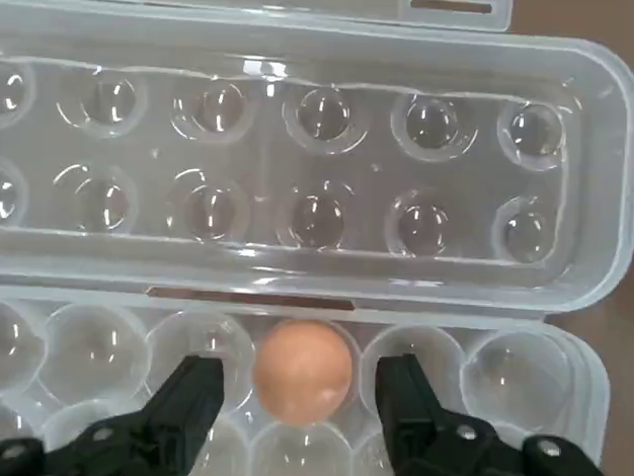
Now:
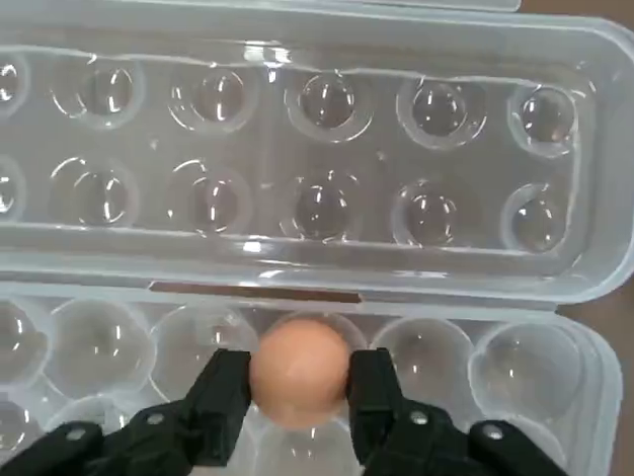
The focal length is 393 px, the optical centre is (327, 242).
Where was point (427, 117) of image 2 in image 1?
[421, 131]
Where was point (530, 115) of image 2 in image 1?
[519, 131]
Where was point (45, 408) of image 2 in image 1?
[38, 413]
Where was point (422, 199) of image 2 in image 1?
[415, 209]
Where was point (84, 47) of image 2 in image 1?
[89, 58]
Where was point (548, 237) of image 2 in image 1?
[537, 248]
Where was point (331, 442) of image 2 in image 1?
[325, 448]
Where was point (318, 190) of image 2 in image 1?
[314, 200]
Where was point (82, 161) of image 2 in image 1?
[84, 168]
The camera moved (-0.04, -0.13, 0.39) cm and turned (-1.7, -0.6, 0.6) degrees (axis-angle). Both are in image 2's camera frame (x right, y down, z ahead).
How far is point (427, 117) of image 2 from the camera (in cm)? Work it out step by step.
Same point in image 1: (421, 131)
Lens distortion: small
Corrected for the turn = (421, 131) rotated by (1.7, 0.6, -0.6) degrees = (425, 117)
Parallax in x = 425 − 427 = -2 px, too small to triangulate
Estimated depth ≈ 16.5 cm
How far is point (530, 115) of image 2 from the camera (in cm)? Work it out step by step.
Same point in image 1: (519, 131)
Lens distortion: small
Corrected for the turn = (519, 131) rotated by (1.7, 0.6, -0.6) degrees = (525, 116)
Parallax in x = 525 − 530 = -5 px, too small to triangulate
Estimated depth ≈ 16.6 cm
